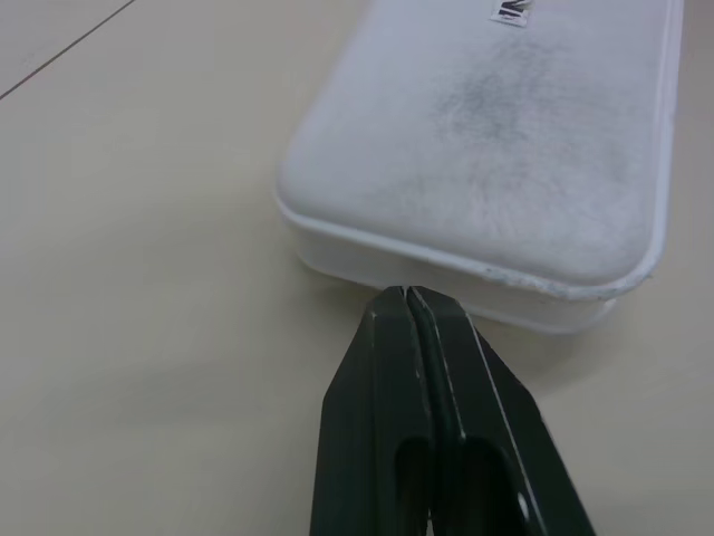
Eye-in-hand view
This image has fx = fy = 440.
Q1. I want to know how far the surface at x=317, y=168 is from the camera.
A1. 9.5 centimetres.

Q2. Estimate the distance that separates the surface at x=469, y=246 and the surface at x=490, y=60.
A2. 5.3 centimetres.

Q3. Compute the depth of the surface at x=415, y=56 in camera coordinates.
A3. 10.9 centimetres.

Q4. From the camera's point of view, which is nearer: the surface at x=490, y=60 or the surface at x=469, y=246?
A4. The surface at x=469, y=246.

